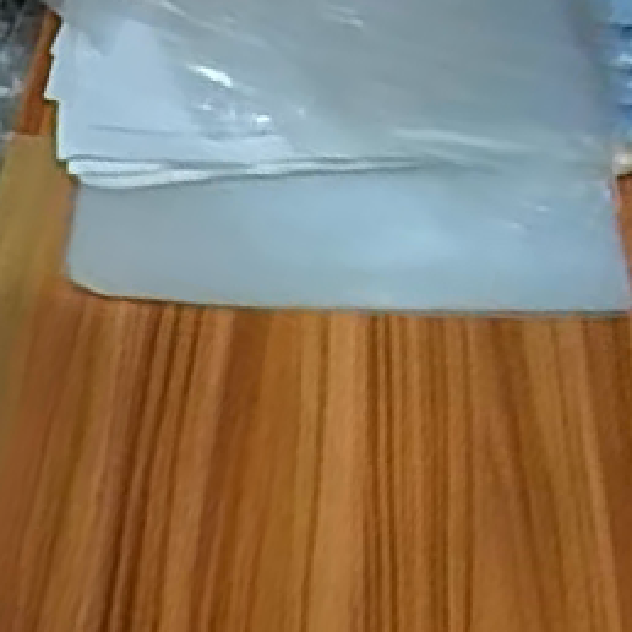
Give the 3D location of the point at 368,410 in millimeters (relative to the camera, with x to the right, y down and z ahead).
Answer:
(20, 35, 536)

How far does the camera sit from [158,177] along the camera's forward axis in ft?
1.981

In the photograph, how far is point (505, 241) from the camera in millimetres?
598

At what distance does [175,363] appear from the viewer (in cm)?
54.7

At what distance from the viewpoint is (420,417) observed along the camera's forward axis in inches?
21.17

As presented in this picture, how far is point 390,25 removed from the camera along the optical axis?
0.613 m

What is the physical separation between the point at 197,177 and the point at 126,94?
5.2 cm

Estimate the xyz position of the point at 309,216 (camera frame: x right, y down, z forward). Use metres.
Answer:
(-0.003, -0.044, 0.604)

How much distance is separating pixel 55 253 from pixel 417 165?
0.528 feet

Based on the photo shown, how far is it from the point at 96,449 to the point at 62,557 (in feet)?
0.145

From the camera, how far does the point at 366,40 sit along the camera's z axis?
0.605m

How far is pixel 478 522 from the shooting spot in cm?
51.8

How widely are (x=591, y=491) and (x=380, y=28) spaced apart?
0.731 feet

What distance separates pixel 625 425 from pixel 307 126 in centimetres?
18.3

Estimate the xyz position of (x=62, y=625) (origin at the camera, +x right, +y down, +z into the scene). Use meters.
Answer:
(-0.088, 0.106, 0.483)

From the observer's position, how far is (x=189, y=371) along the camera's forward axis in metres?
0.545

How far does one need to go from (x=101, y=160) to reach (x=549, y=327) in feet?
0.670

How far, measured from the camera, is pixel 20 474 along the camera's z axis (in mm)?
513
